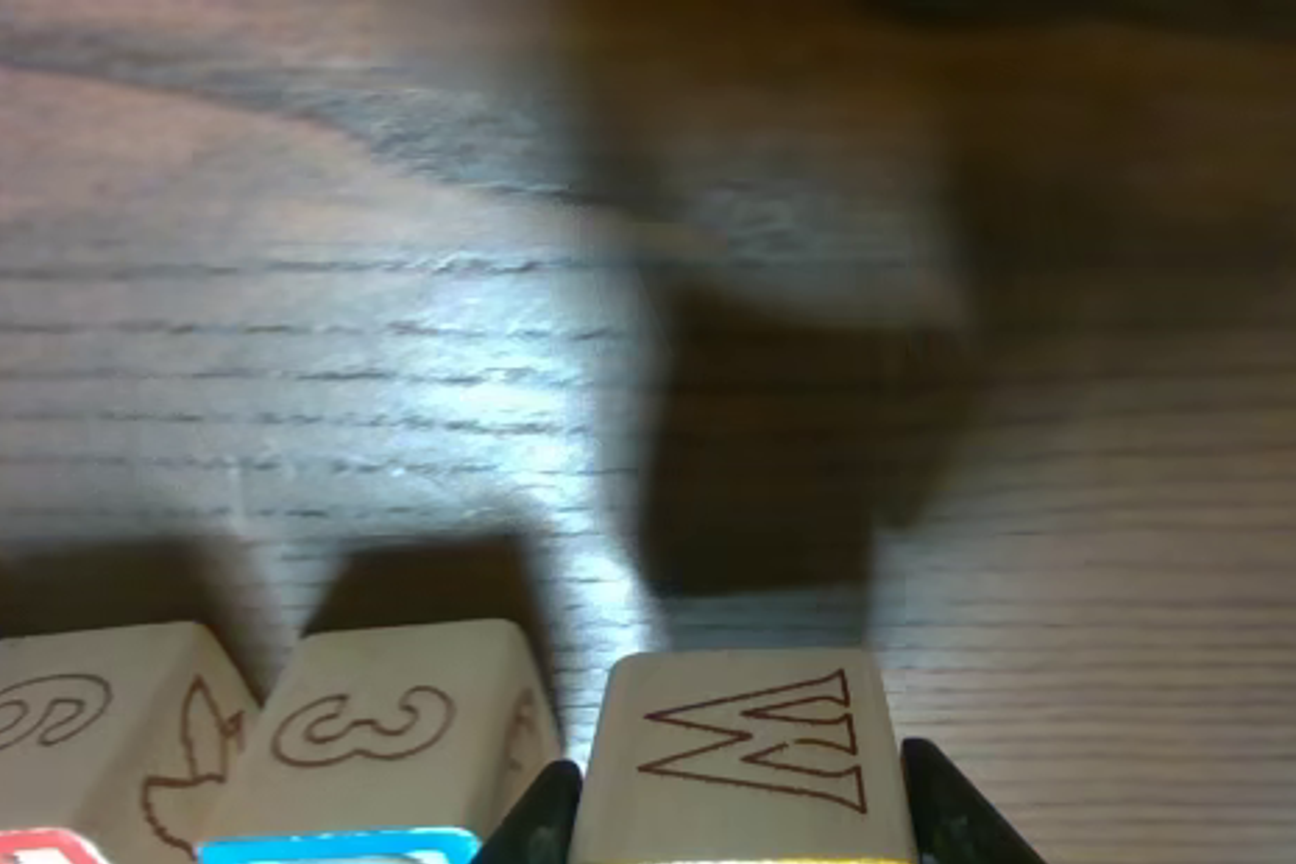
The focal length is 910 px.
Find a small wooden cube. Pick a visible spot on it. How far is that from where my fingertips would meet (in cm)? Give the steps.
Where the fingertips would meet: pixel (716, 829), depth ≈ 9.5 cm
Small wooden cube: pixel (742, 837), depth ≈ 7.8 cm
Forward = object depth - fingertip depth = 7.8 - 9.5 = -1.7 cm
Right of the fingertips ≈ 0.2 cm
Down from the fingertips ≈ -0.5 cm
Straight-line distance = sqrt(forward^2 + right^2 + down^2) = sqrt((-1.7)^2 + 0.2^2 + (-0.5)^2) = 1.8 cm
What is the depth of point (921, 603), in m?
0.114
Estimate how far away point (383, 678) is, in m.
0.108
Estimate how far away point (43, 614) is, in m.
0.114
